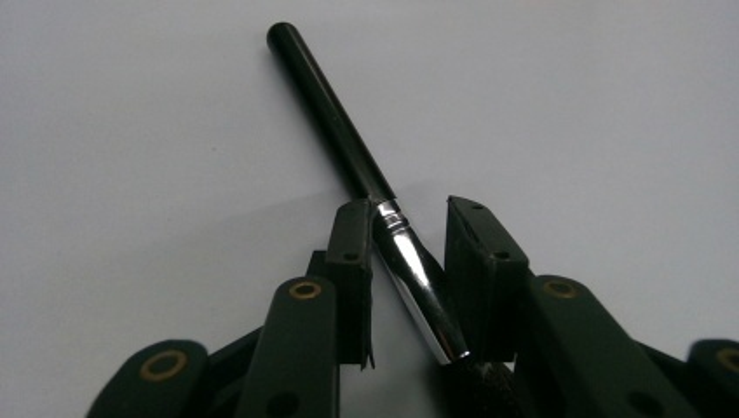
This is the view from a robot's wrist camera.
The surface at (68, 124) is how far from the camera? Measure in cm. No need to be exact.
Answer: about 11 centimeters
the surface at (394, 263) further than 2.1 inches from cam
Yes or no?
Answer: yes
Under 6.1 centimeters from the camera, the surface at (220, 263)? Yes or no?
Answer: no
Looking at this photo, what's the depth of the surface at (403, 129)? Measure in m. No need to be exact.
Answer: about 0.13 meters
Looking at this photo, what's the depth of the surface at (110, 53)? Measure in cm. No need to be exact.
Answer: about 12 centimeters
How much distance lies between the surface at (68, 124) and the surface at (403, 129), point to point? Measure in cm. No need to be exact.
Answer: about 10 centimeters
